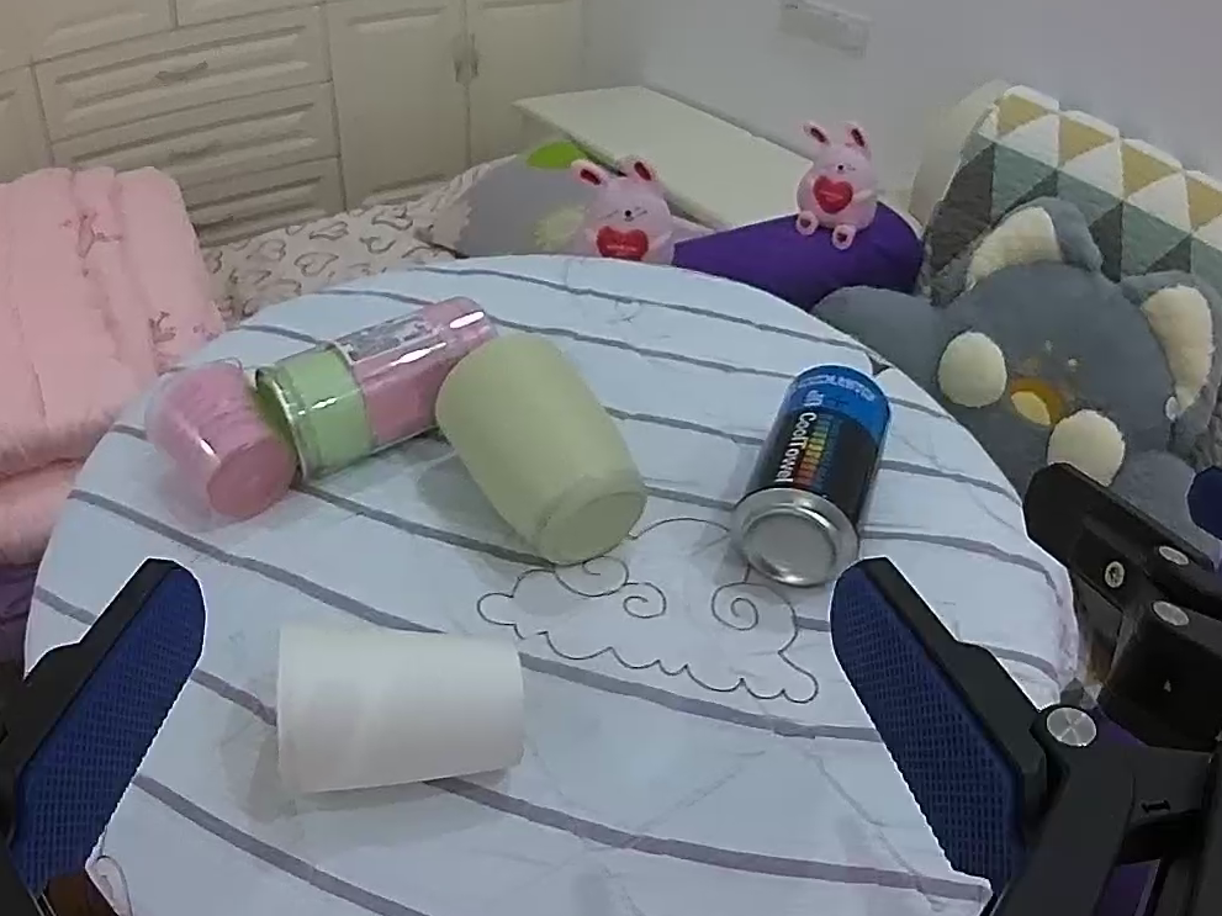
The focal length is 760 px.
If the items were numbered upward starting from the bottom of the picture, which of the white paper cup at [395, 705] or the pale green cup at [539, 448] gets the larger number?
The pale green cup
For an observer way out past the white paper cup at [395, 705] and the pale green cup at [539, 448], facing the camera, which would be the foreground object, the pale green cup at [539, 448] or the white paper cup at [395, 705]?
The pale green cup
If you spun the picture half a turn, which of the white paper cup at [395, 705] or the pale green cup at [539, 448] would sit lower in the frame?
The pale green cup
